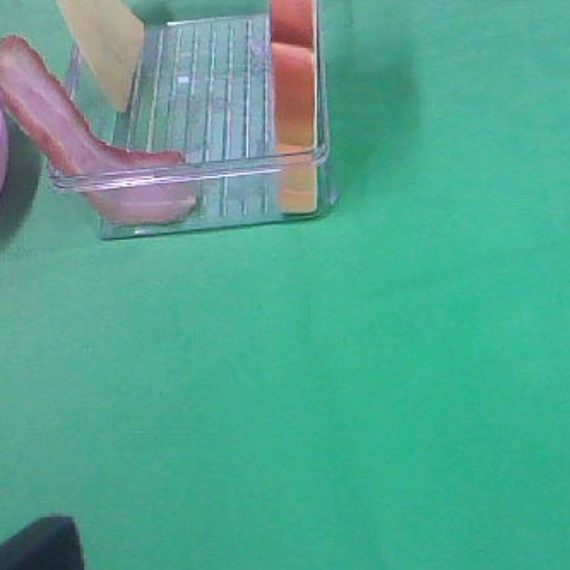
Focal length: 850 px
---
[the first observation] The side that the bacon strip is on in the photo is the left.
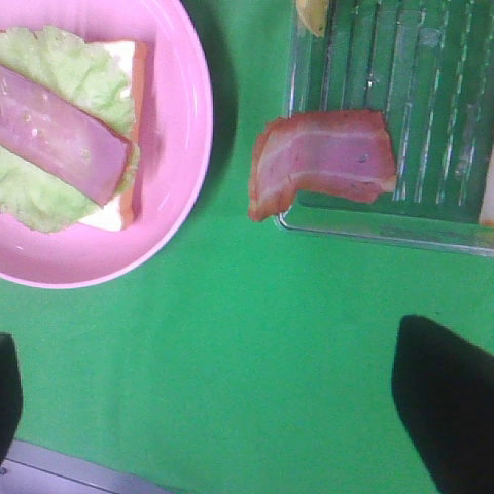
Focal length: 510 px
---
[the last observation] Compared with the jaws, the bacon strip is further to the right in the image.
